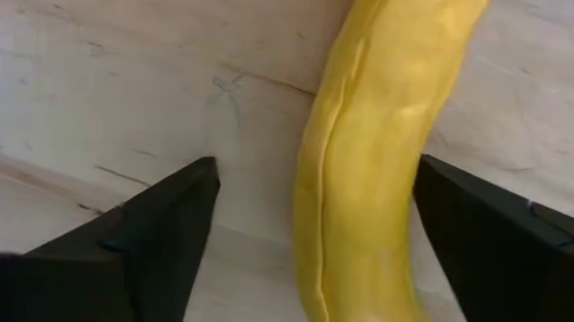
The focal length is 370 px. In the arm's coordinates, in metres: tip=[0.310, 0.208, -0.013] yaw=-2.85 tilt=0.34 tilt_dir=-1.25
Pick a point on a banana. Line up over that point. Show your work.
Banana: pixel (380, 128)
Going straight down, the gripper lands at: (322, 177)
Gap right in the image ≈ 0.011 m
Gap up in the image ≈ 0.016 m
Image right, in the arm's axes = (cos(yaw), sin(yaw)) = (cos(-2.85), sin(-2.85)) = (-0.958, -0.287)
Image up, in the arm's axes = (-sin(yaw), cos(yaw)) = (0.287, -0.958)
Move = gap right * image right + gap up * image up = 0.011 * (-0.958, -0.287) + 0.016 * (0.287, -0.958) = (-0.006, -0.018) m
Target = tip + move = (0.310, 0.208) + (-0.006, -0.018) = (0.304, 0.190) m
Distance to move = sqrt((-0.006)^2 + (-0.018)^2) = 0.019 m
Lined up before moving (within 0.02 m)? 0.019 < 0.02, so yes
